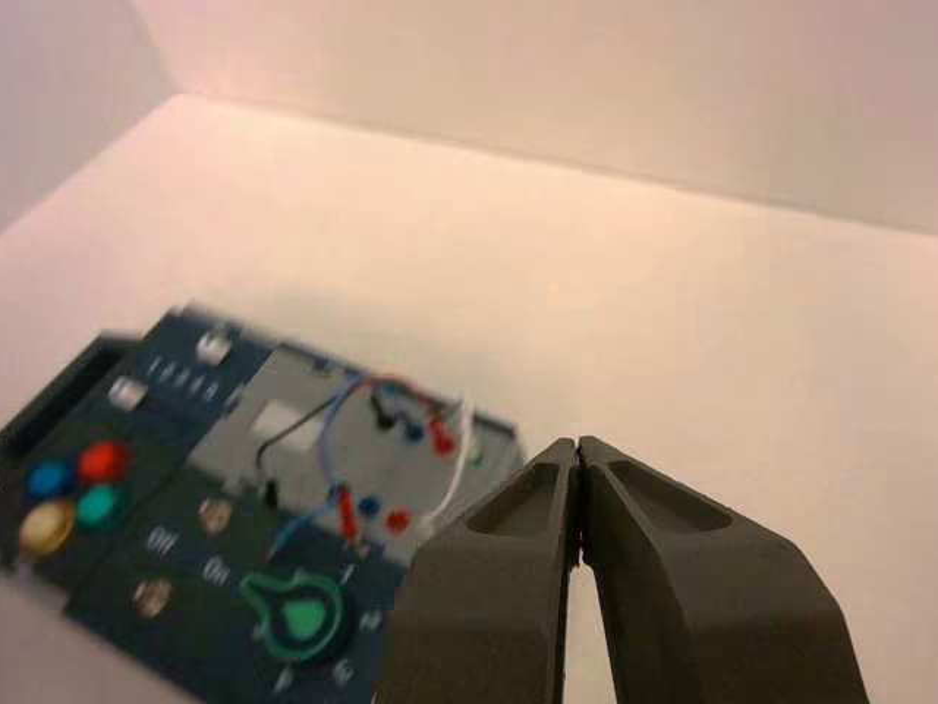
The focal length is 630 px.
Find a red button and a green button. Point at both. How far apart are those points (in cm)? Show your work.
Red button: pixel (104, 458), depth: about 41.2 cm
Green button: pixel (100, 505), depth: about 39.4 cm
Difference in the image plane: about 2.9 cm
Depth difference = 41.2 - 39.4 = 1.8 cm
Distance = sqrt(difference in the image plane^2 + depth difference^2) = sqrt(2.9^2 + 1.8^2) = 3.4 cm
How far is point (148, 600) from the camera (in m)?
0.364
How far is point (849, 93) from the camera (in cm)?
53.1
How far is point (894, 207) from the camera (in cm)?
59.5
